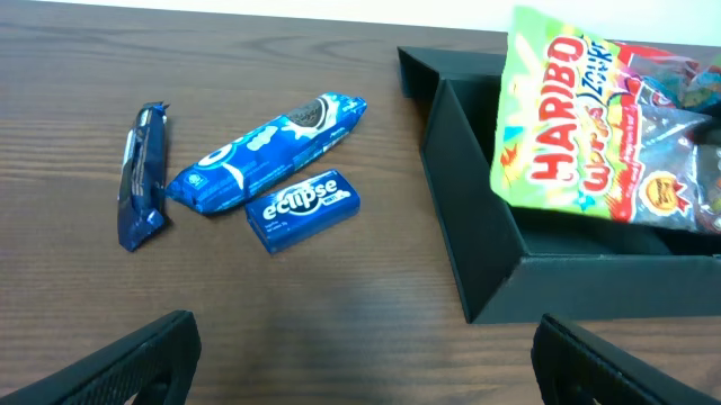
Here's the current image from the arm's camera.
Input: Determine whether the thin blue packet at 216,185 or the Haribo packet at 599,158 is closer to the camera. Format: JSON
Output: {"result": "Haribo packet"}
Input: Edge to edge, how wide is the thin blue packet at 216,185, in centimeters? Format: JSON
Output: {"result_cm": 4}
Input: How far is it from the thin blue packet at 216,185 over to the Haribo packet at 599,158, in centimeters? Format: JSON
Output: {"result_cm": 24}
